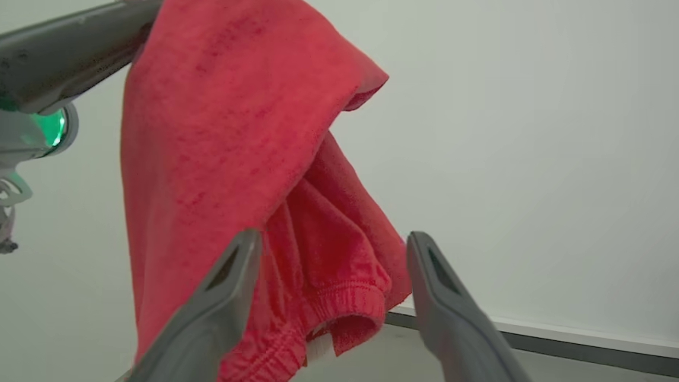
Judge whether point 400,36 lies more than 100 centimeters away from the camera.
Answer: No
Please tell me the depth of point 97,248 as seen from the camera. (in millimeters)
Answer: 737 millimeters
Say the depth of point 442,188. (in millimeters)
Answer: 711 millimeters
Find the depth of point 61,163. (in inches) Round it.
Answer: 27 inches
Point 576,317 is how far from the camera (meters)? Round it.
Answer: 0.66 meters
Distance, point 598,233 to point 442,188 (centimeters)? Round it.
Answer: 27 centimeters
